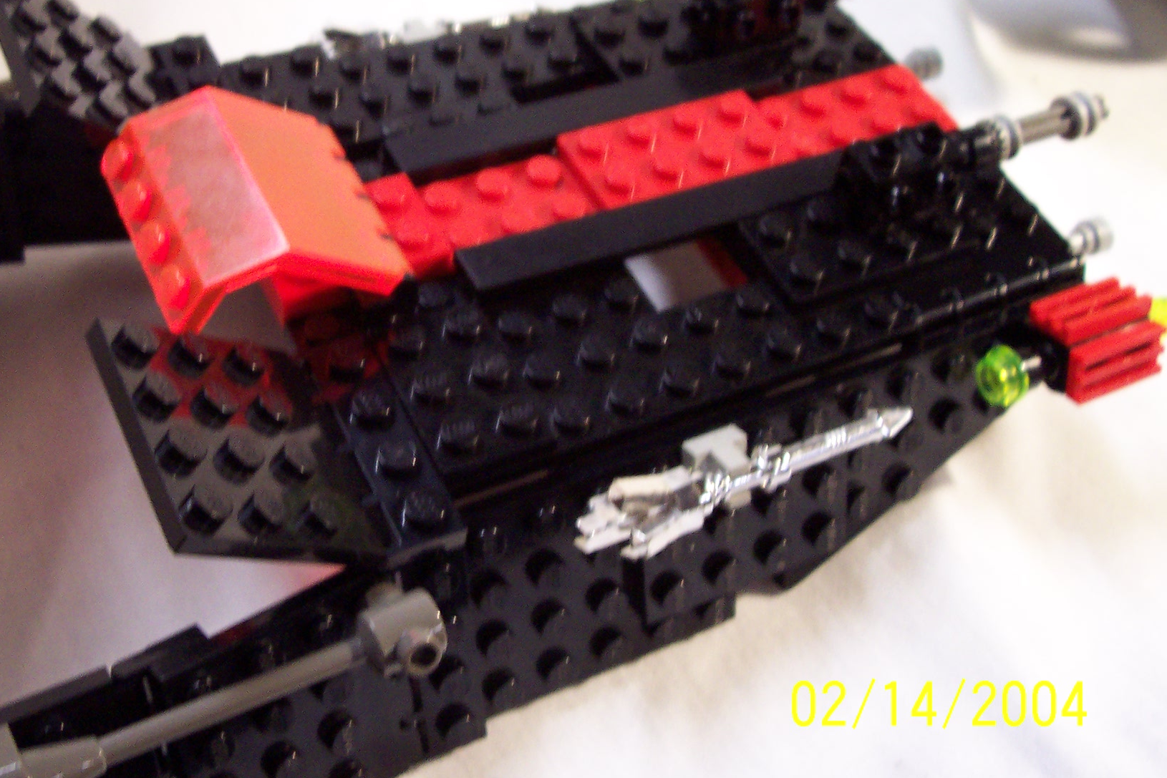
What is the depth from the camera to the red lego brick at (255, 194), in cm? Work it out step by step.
Edge pixels: (101, 160), (408, 271)
True span across the line of sight ≈ 4.1 cm
Apparent span = sqrt((408 - 101)^2 + (271 - 160)^2) = 326 px
Focal length ≈ 1560 px
Depth = focal length * true span / apparent span = 1560 * 4.1 / 326 = 19.6 cm
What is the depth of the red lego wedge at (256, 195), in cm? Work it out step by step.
Edge pixels: (103, 155), (408, 269)
True span across the line of sight ≈ 4.1 cm
Apparent span = sqrt((408 - 103)^2 + (269 - 155)^2) = 326 px
Depth = focal length * true span / apparent span = 1560 * 4.1 / 326 = 19.6 cm
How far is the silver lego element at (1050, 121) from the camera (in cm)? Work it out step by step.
Edge pixels: (975, 146), (1107, 106)
True span across the line of sight ≈ 2.0 cm
Apparent span = sqrt((1107 - 975)^2 + (146 - 106)^2) = 138 px
Depth = focal length * true span / apparent span = 1560 * 2.0 / 138 = 22.6 cm
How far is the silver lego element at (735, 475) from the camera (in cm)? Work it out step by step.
Edge pixels: (588, 554), (887, 409)
True span across the line of sight ≈ 4.2 cm
Apparent span = sqrt((887 - 588)^2 + (554 - 409)^2) = 332 px
Depth = focal length * true span / apparent span = 1560 * 4.2 / 332 = 19.7 cm
